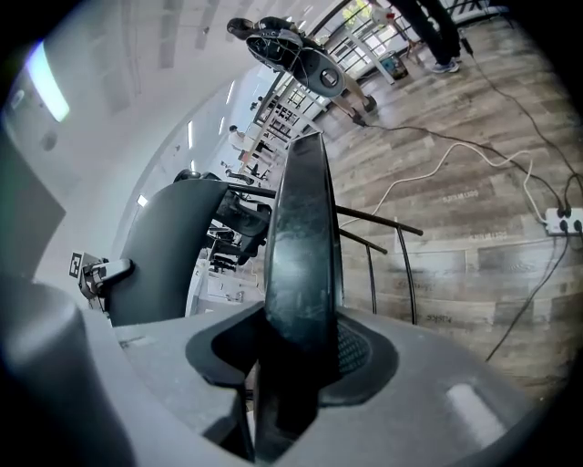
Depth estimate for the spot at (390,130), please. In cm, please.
~76.2cm.

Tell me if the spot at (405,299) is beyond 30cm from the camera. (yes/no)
Yes.

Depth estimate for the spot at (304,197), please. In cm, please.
~11.4cm.

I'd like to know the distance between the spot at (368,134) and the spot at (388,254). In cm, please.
~104.3cm.

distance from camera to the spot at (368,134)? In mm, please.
~950mm.

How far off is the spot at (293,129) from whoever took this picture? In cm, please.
~223.6cm.

